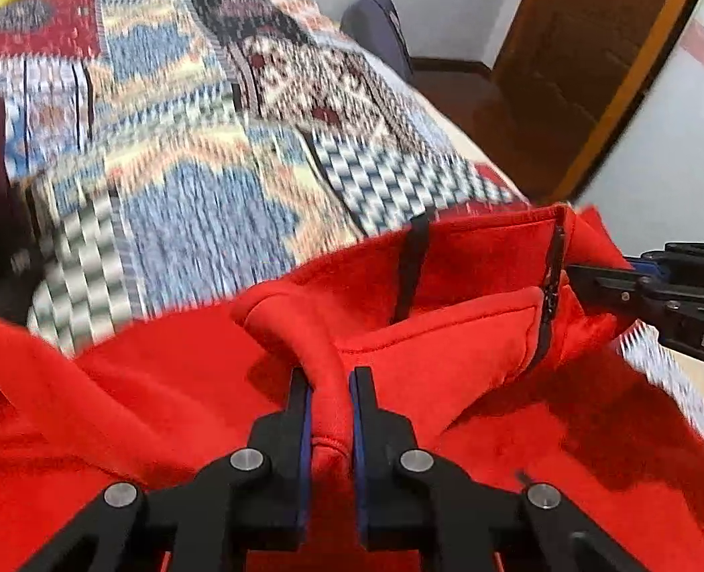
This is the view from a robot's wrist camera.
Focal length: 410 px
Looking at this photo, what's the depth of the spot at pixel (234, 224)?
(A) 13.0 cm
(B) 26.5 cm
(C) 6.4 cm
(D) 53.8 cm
(B)
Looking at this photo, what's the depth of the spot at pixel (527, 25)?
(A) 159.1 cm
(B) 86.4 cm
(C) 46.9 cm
(A)
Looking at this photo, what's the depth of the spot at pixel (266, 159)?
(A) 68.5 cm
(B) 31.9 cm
(B)
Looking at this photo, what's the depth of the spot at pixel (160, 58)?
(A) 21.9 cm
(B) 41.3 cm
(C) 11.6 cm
(B)
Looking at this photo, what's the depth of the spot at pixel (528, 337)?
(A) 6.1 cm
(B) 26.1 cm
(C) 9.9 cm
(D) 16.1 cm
(D)
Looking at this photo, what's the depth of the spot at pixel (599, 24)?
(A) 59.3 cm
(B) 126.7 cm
(B)
